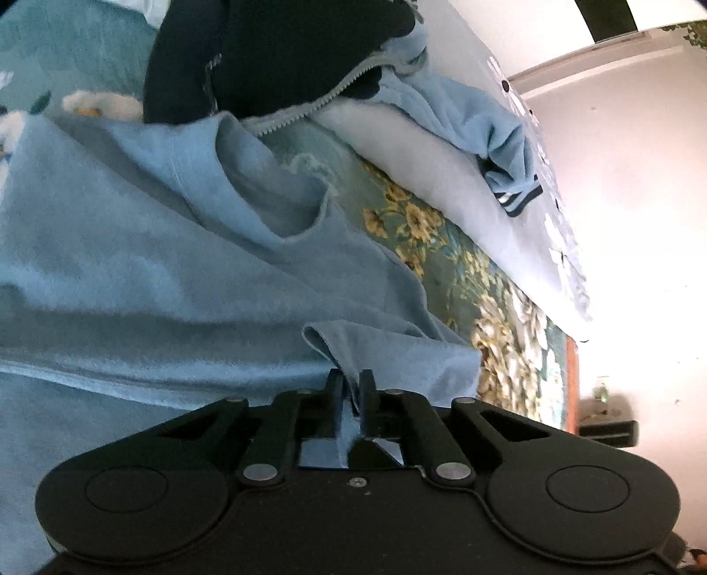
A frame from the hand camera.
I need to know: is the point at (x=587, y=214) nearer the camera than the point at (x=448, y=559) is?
No
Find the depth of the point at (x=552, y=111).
Around 215.9 cm
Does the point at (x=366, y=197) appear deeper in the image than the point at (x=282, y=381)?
Yes
